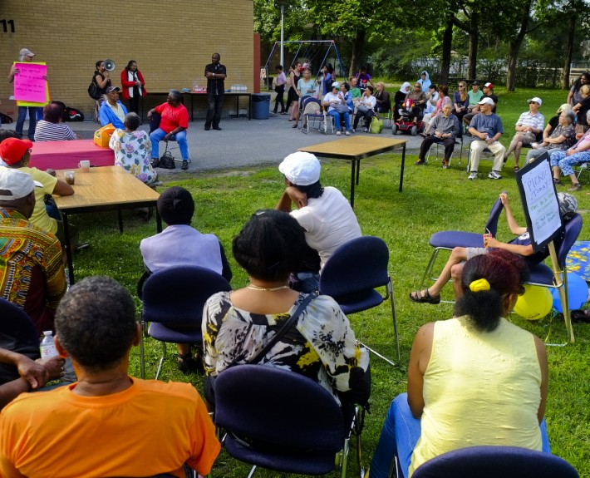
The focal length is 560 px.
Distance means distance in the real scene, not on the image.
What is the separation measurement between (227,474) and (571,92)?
1151 cm

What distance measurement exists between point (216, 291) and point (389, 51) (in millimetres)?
43330

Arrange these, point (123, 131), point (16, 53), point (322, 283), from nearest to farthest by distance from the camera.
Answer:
point (322, 283)
point (123, 131)
point (16, 53)

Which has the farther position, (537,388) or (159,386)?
(537,388)

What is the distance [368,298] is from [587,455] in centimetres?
155

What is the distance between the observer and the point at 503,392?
205cm

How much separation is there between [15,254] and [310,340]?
6.00 feet

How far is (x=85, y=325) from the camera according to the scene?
161cm

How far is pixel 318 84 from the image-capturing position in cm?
1873

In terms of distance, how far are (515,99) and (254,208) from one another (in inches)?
931

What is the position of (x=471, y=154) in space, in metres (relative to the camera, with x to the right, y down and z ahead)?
(3.15, -1.51, 9.93)

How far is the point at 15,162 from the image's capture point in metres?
4.58

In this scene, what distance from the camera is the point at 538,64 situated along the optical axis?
36406mm

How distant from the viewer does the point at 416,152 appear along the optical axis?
12.2m

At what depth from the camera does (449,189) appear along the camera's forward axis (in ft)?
29.2

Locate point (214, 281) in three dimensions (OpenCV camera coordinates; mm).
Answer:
(-454, 240, 3148)

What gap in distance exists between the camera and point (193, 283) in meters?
3.16

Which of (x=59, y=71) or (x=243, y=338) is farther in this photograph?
(x=59, y=71)

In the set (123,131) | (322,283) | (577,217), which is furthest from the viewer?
(123,131)

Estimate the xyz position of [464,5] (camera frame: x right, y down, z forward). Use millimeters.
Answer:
(7953, -10982, 26156)

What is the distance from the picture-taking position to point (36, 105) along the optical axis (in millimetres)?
10523

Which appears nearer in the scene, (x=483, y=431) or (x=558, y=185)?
(x=483, y=431)

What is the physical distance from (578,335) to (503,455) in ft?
10.9
